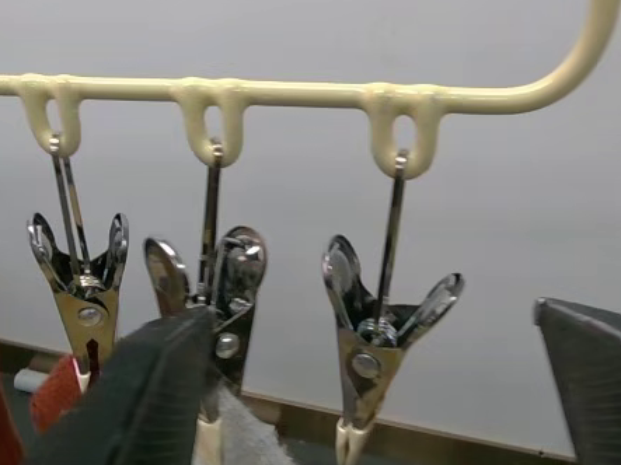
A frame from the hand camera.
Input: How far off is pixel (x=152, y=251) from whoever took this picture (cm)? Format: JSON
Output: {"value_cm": 16.0}
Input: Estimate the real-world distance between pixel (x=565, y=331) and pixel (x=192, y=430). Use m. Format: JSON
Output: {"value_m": 0.067}
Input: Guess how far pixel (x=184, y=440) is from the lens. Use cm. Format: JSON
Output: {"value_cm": 8.3}
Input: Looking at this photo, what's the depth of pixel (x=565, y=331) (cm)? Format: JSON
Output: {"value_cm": 9.4}
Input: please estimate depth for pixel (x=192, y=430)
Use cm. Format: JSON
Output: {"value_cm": 9.0}
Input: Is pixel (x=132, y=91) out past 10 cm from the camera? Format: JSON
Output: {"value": true}
